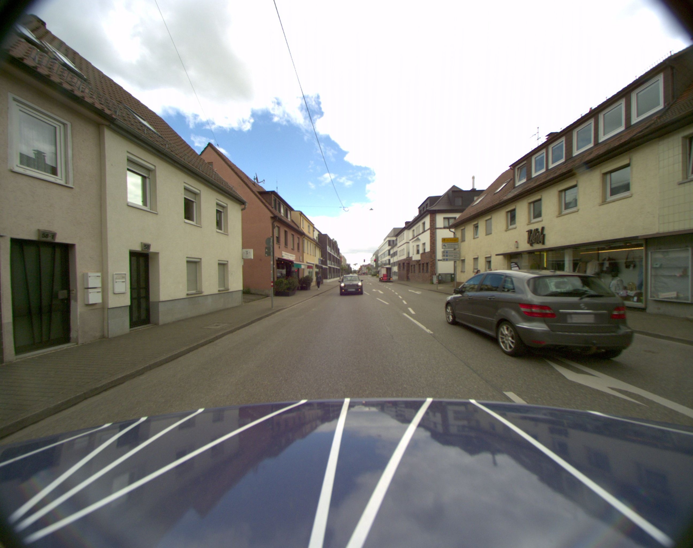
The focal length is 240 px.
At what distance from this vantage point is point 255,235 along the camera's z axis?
54.3 ft

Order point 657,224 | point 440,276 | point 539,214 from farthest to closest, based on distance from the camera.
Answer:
1. point 440,276
2. point 539,214
3. point 657,224

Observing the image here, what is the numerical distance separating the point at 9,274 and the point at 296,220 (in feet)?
70.6

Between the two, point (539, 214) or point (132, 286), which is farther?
point (539, 214)

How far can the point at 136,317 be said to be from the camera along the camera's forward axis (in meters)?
6.89

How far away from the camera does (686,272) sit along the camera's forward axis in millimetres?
7121

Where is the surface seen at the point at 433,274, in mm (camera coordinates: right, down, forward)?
(10959, -324, 30993)

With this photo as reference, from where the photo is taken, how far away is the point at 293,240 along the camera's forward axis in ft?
73.4

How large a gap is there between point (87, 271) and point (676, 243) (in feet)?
52.4

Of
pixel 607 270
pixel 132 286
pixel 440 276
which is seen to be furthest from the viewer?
pixel 440 276

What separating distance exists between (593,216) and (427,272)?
22.6m

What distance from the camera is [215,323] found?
8466 mm

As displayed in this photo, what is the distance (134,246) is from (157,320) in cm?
223

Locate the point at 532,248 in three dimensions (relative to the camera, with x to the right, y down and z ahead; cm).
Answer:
(1006, -153, 1324)

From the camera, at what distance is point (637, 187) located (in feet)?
27.4

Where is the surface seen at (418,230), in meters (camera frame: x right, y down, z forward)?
(10.67, -6.93, 36.76)

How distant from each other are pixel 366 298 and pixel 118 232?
499 inches

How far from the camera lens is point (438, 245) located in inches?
1217

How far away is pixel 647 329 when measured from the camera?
3.08m

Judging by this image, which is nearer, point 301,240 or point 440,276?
point 301,240

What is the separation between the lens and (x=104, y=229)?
5763 mm

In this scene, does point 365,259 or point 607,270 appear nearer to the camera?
point 607,270

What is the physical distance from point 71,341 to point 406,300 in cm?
1355
